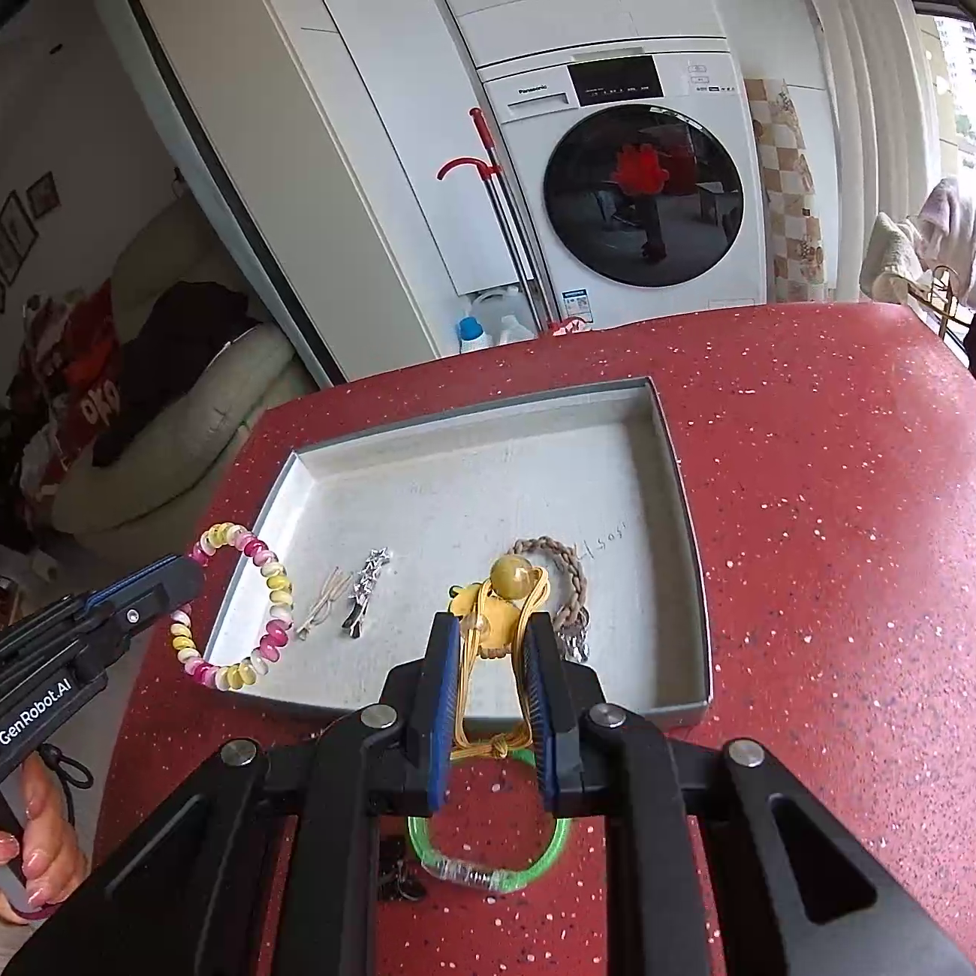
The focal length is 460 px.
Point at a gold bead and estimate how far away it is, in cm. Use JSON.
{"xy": [510, 577], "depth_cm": 12.9}
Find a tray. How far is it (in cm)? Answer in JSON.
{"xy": [577, 465], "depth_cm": 29.7}
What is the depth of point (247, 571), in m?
0.301
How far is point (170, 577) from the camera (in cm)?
15.2
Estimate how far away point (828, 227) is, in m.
0.826
